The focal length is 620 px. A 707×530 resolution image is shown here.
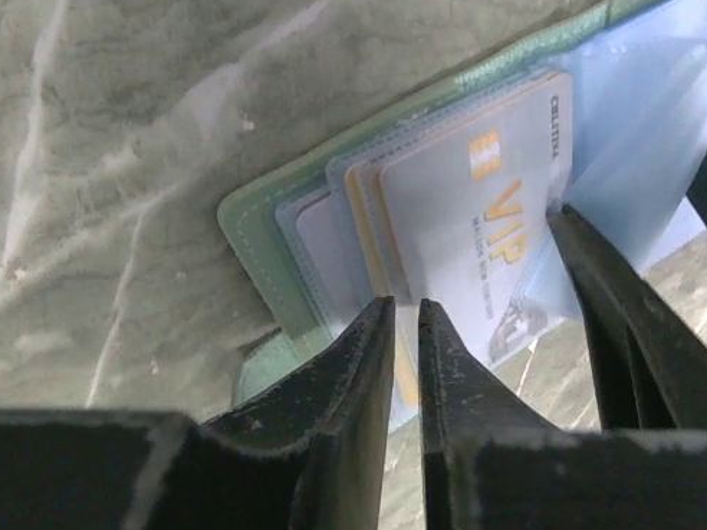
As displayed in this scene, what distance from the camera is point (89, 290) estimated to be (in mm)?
126

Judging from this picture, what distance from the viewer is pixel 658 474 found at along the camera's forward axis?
0.031 meters

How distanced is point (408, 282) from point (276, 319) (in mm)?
33

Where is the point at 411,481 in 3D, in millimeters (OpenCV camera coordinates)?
(22, 78, 226)

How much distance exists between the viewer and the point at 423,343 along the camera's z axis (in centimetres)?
11.2

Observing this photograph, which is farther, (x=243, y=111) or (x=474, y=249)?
(x=474, y=249)

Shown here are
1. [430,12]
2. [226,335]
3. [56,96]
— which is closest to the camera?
[56,96]

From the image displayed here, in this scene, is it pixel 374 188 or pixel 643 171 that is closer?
pixel 374 188

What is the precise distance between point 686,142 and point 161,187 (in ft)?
0.424

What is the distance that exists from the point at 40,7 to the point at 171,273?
5.5cm

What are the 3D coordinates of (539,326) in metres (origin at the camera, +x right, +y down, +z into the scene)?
(0.060, 0.020, 0.194)

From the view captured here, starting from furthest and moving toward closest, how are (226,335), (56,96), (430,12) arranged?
(226,335)
(430,12)
(56,96)

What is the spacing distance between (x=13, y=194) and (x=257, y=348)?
64mm

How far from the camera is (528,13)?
0.135m

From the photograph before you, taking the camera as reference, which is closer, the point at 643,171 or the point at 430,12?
the point at 430,12

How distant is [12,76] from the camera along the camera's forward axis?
0.100 m

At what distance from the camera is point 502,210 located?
153mm

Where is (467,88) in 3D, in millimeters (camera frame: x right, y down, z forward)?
(26, -40, 138)

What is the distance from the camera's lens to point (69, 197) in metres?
0.114

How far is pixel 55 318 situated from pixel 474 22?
0.340ft

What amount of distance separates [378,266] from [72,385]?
69 millimetres

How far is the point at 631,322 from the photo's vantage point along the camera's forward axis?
0.129 meters

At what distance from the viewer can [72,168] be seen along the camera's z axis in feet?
0.365
